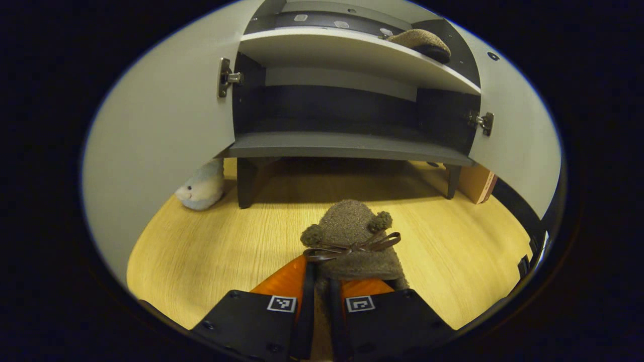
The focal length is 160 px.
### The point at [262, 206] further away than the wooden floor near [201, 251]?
Yes.

